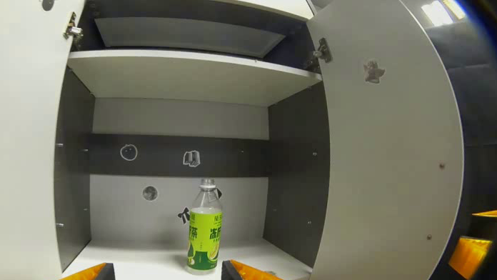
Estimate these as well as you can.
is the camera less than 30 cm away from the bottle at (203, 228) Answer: no
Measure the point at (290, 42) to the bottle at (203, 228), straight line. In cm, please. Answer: 55.6 cm
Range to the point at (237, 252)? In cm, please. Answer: 53.3 cm
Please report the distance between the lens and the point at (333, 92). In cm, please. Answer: 43.1 cm
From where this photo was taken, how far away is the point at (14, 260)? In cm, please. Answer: 10.9 cm
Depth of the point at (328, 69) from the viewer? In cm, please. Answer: 43.8 cm
